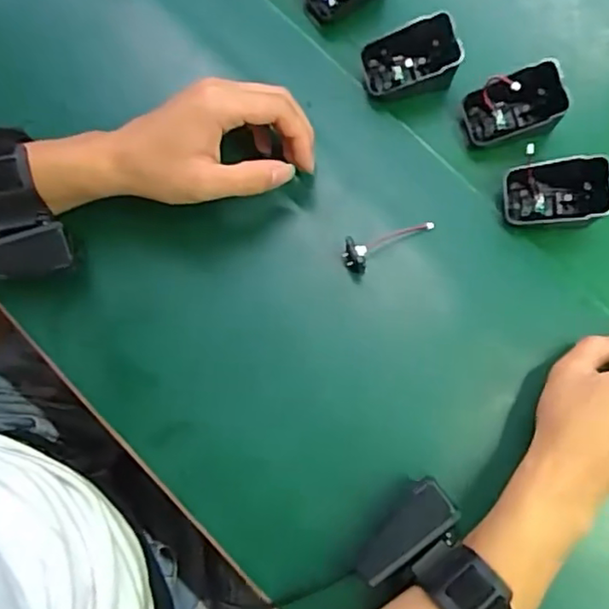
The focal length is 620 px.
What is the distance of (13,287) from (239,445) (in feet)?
0.630

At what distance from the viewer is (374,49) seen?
46.9cm

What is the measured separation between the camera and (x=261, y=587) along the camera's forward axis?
1.253 feet

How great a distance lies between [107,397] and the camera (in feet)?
1.382

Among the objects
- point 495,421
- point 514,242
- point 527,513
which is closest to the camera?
point 527,513

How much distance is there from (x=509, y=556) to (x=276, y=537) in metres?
0.148

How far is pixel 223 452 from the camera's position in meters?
0.414

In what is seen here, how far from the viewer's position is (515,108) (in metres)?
0.459

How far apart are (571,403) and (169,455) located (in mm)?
259

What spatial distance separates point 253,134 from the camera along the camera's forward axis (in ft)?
1.507

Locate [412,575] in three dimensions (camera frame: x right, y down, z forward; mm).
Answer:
(63, 159, 348)

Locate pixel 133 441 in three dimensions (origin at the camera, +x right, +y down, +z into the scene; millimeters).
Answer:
(-114, 92, 411)

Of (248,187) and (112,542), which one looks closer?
(248,187)

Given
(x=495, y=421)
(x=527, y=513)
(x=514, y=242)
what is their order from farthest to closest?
(x=514, y=242) → (x=495, y=421) → (x=527, y=513)

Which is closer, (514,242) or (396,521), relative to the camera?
(396,521)

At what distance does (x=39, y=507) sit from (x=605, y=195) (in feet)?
1.445

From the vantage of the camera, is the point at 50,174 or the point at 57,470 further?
the point at 57,470

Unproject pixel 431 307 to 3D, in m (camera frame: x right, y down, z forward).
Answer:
(0.088, 0.002, 0.426)

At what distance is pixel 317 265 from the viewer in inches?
17.35

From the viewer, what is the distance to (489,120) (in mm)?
467

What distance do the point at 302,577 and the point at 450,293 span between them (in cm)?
21.3

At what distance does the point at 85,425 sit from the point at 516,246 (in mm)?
384

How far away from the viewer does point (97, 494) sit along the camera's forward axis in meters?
0.471
